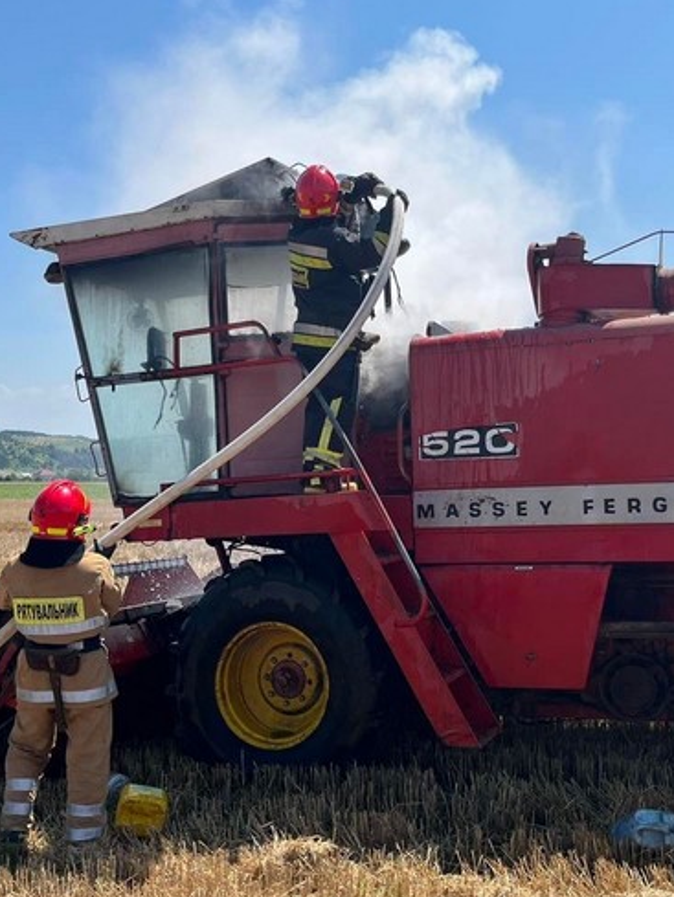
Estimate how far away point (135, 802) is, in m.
4.758
